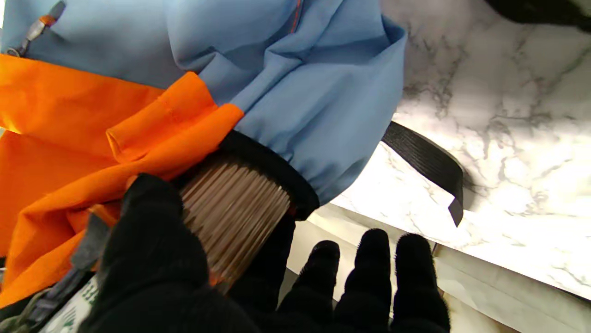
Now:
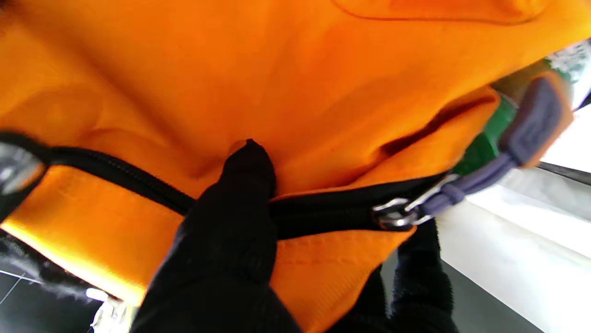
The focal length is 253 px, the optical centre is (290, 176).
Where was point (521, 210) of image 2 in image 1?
[328, 220]
